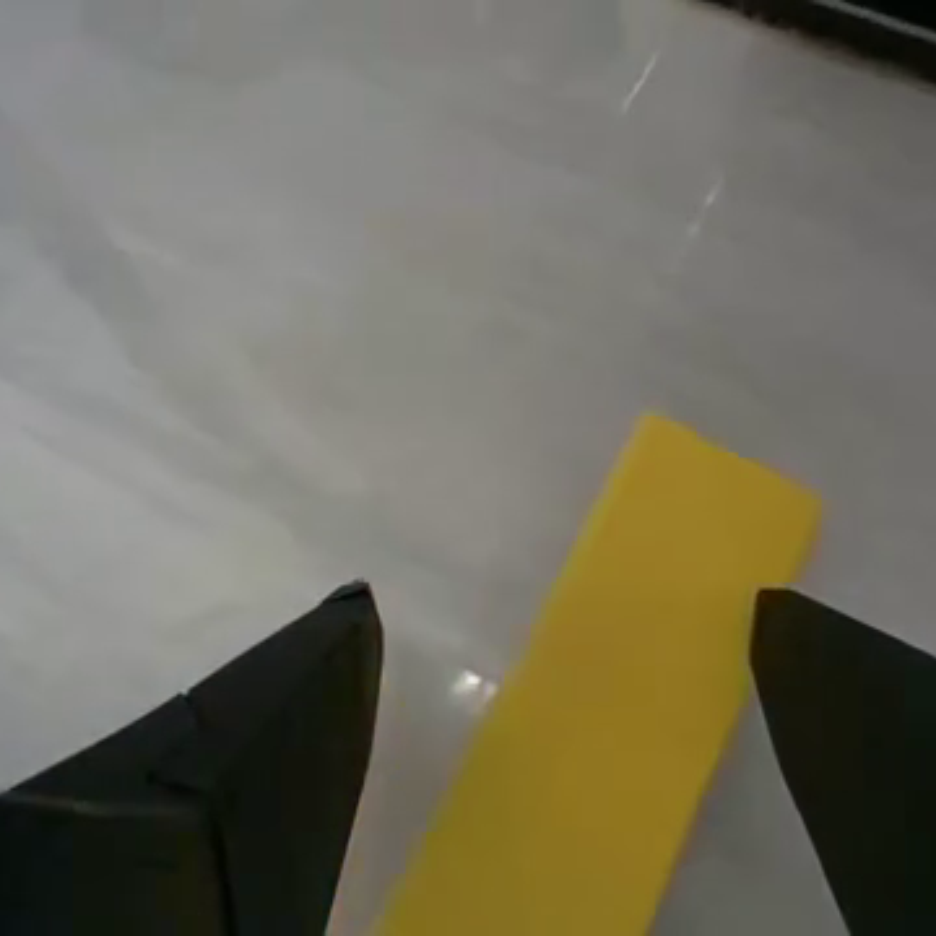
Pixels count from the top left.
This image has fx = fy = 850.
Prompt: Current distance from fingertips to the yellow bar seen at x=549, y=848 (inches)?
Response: ~1.3 inches

